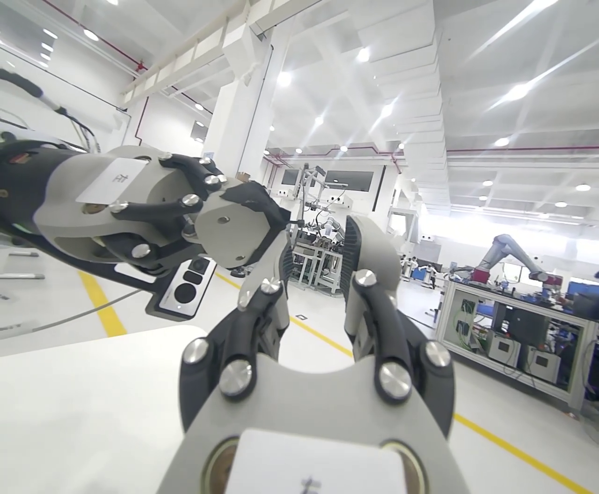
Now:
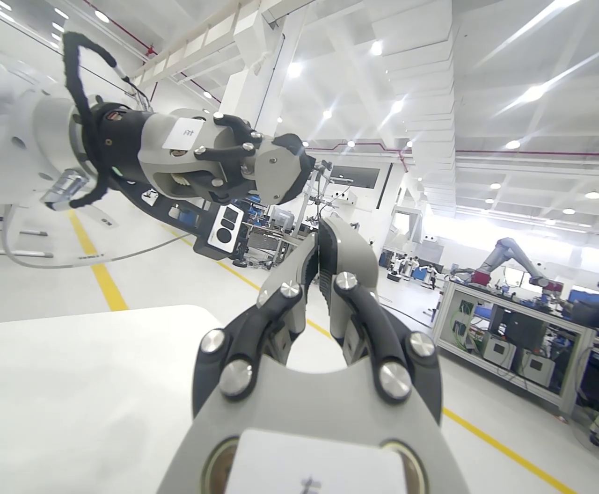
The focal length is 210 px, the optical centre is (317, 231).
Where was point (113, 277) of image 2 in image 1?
[108, 295]
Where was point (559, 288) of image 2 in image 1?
[559, 281]
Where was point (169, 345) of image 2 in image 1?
[163, 372]
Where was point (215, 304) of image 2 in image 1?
[214, 318]
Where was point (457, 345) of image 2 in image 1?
[462, 345]
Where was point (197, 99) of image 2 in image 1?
[189, 111]
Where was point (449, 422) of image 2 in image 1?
[459, 426]
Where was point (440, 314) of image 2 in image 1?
[442, 314]
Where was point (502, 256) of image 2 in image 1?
[500, 253]
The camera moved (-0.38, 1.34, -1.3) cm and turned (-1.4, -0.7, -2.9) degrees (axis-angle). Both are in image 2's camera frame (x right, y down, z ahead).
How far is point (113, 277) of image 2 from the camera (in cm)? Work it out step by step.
In image 1: (108, 295)
Lens distortion: small
Without the rotation = (108, 295) rotated by (1.4, 0.7, 2.9) degrees = (112, 278)
Disparity in x = 112 - 113 = -1 px, too small to triangulate
Depth ≈ 195.4 cm
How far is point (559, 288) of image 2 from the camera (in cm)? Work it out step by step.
In image 1: (559, 281)
Lens distortion: small
Without the rotation = (559, 281) rotated by (1.4, 0.7, 2.9) degrees = (561, 289)
Disparity in x = 561 - 559 = 2 px, too small to triangulate
Depth ≈ 247.7 cm
